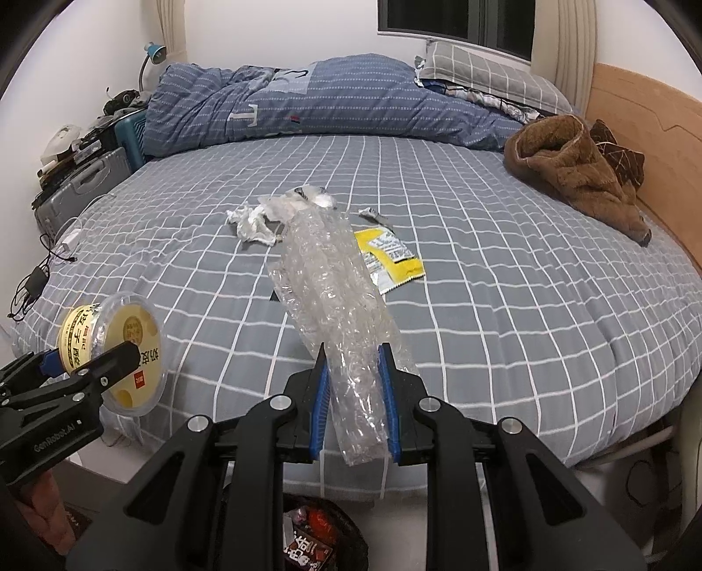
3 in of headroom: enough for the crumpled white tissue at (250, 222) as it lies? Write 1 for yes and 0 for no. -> 1
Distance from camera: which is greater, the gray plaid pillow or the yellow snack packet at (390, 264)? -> Looks like the gray plaid pillow.
